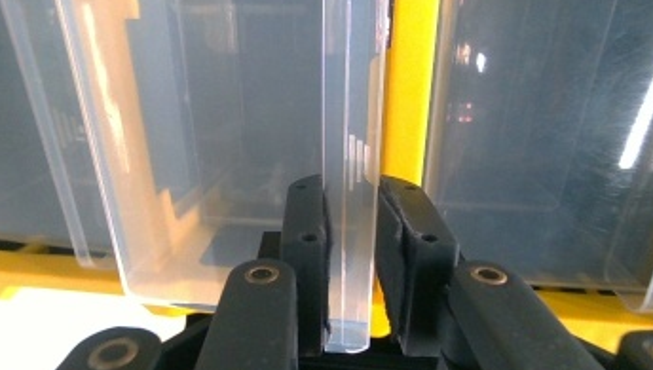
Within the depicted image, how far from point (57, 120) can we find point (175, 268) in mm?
63

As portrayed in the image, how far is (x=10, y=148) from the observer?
5.81 inches

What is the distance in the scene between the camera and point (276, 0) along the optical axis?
0.335 ft

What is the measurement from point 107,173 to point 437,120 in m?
0.10

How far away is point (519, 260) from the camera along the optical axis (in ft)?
0.43

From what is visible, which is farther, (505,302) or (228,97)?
(228,97)

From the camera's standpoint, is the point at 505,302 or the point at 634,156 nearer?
the point at 505,302

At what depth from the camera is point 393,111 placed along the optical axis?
0.405 feet

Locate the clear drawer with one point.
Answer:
(354,145)

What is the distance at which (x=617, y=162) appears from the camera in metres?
0.11

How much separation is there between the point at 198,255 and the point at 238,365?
106 mm

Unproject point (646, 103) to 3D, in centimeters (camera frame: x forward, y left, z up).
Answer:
(9.9, -7.6, 1.9)

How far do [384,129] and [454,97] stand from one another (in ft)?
0.08

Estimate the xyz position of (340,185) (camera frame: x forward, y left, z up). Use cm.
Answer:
(10.1, -0.3, 0.0)

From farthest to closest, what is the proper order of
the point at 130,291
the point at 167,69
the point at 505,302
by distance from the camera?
the point at 130,291
the point at 167,69
the point at 505,302

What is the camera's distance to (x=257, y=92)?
11.7 cm

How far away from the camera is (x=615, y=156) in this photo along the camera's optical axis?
107 mm

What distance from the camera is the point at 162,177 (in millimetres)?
138
